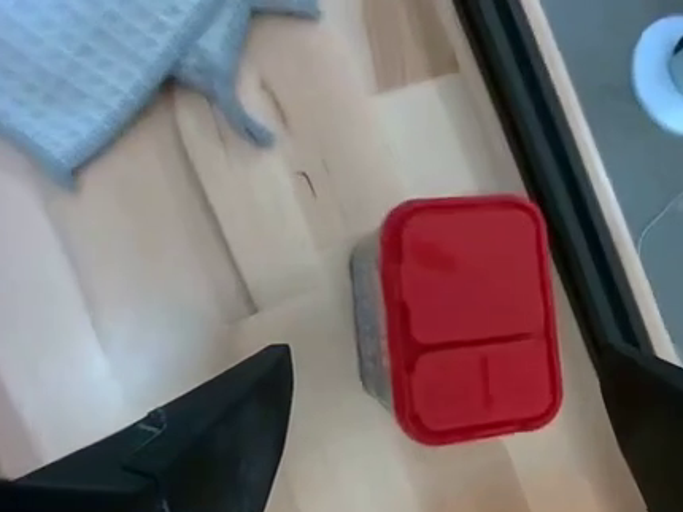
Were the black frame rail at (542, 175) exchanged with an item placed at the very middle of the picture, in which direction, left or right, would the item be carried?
Right.
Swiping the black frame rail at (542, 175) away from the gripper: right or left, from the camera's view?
Right.
